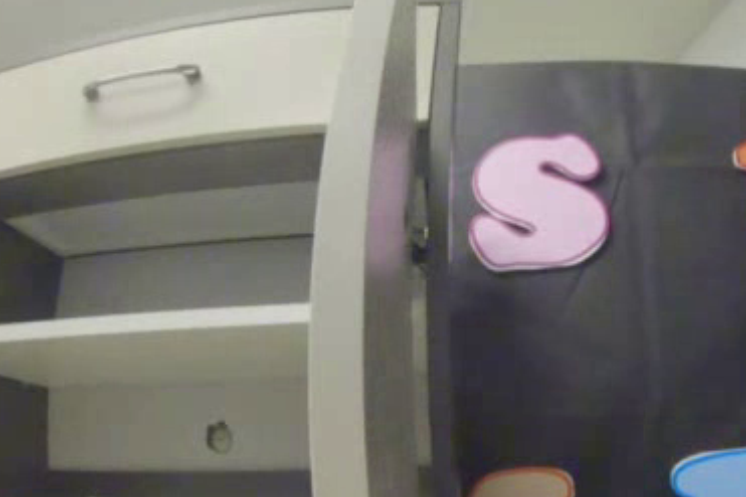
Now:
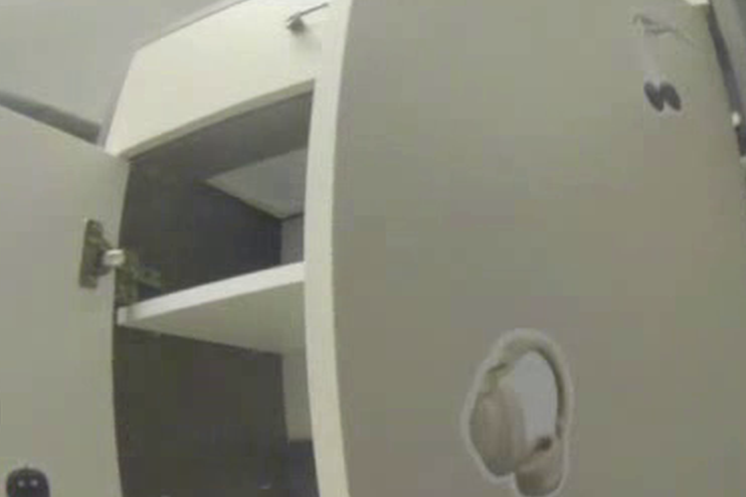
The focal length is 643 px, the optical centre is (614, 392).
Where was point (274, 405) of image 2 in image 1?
[38, 435]
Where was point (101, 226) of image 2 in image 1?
out of view
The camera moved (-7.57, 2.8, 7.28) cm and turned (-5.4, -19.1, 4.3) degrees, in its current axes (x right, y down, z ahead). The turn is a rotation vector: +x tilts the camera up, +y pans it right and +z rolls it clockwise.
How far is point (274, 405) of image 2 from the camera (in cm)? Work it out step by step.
Same point in image 1: (38, 435)
Lens distortion: too large to triangulate
Depth by eye ≈ 68.3 cm
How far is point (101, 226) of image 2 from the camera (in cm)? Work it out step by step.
Same point in image 1: out of view, so can't triangulate
Depth by eye ≈ 39.9 cm
